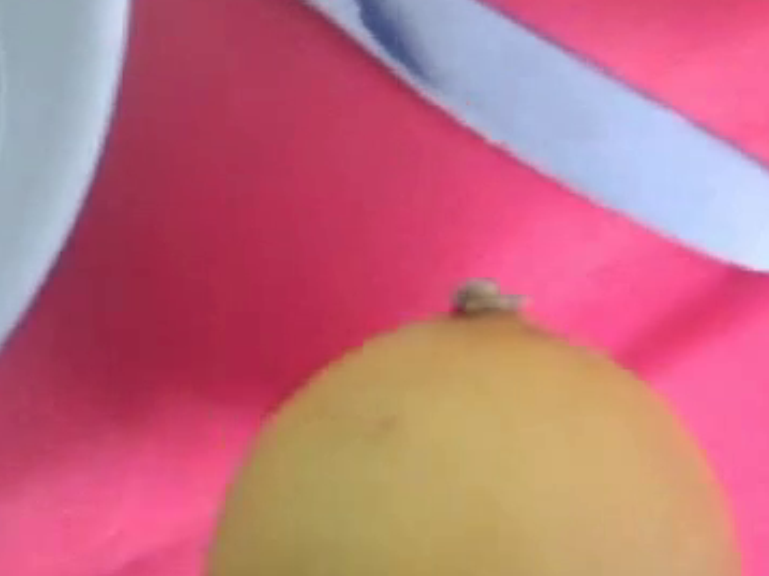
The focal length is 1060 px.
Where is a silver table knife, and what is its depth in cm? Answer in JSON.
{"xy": [520, 91], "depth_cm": 15.9}
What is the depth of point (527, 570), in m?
0.08
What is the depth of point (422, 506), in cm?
8.4
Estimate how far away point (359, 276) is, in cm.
15.7
